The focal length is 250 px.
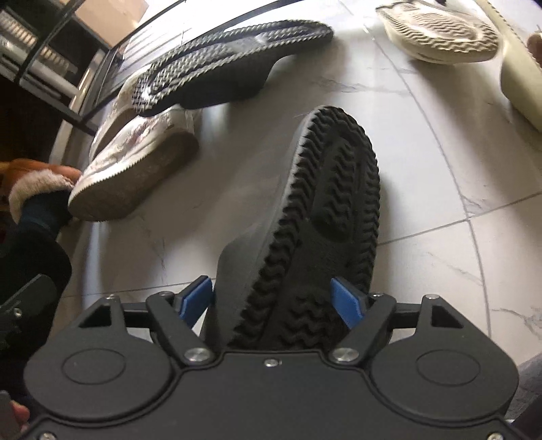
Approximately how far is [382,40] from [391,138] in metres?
0.190

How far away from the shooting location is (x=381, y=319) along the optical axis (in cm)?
7.5

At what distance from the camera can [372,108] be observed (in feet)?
0.855

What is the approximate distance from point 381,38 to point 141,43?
0.667 metres

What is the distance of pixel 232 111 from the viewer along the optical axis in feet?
1.072

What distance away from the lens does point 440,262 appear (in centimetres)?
20.1

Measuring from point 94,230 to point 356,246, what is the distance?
0.431 m

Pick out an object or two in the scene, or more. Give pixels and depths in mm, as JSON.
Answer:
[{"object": "black slipper", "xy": [325, 210], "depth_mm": 148}, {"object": "white marble floor", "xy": [440, 237], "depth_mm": 206}]

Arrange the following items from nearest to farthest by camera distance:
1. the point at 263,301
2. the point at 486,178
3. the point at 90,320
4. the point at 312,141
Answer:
the point at 90,320, the point at 263,301, the point at 312,141, the point at 486,178

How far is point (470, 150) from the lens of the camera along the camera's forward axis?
0.688ft

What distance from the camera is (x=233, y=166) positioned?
30.1cm

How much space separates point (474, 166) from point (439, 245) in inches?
3.96

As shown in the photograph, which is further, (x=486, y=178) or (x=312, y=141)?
(x=486, y=178)

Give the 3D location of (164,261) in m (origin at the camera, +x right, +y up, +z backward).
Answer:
(-0.140, -0.044, -0.302)

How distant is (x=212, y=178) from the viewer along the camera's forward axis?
307mm

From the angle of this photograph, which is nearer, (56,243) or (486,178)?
(486,178)

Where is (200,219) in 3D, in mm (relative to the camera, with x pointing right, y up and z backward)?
(-89, 8, -298)

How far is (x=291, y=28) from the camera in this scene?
0.950 feet
